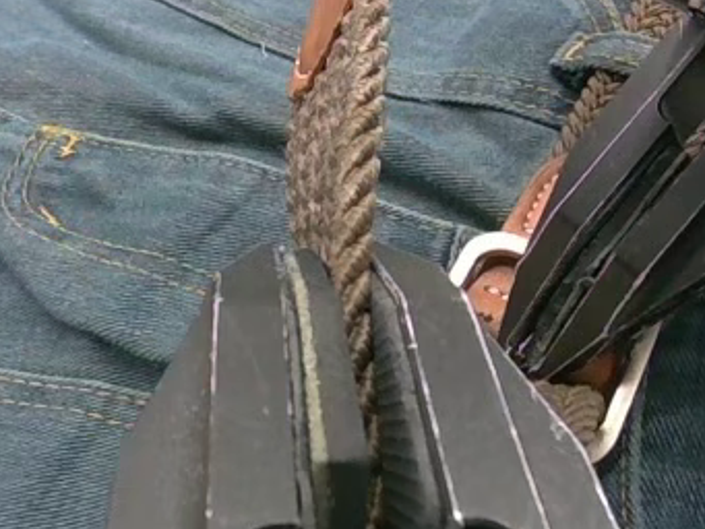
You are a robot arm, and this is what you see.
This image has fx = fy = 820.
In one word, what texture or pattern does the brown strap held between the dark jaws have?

Braided

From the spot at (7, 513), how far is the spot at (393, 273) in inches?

5.1 inches

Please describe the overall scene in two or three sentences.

A pair of black gripper jaws holds a brown braided belt with leather parts over a piece of blue denim clothing. A second black gripper is visible on the right, near the belt's silver-coloured metal buckle. The denim is wrinkled and has visible seams with yellowish stitching.

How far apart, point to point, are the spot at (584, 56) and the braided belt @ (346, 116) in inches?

6.4 inches

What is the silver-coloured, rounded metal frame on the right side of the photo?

A belt buckle

